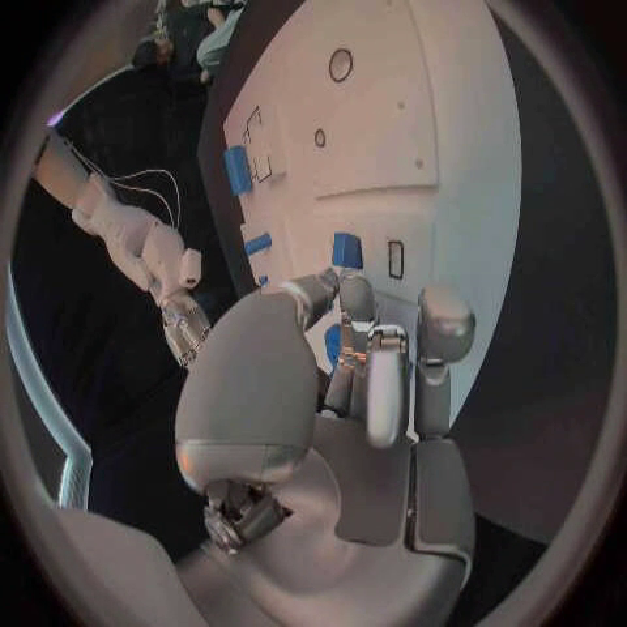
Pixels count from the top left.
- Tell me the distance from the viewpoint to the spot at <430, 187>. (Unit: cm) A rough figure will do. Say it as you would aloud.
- Eight centimetres.
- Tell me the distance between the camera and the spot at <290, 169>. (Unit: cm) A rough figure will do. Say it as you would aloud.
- Seventeen centimetres.
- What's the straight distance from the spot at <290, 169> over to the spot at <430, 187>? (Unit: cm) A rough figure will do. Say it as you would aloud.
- Fourteen centimetres.
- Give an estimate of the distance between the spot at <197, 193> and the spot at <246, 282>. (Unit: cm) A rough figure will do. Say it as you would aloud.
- Thirty-seven centimetres.
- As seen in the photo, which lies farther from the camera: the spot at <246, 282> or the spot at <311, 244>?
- The spot at <246, 282>.
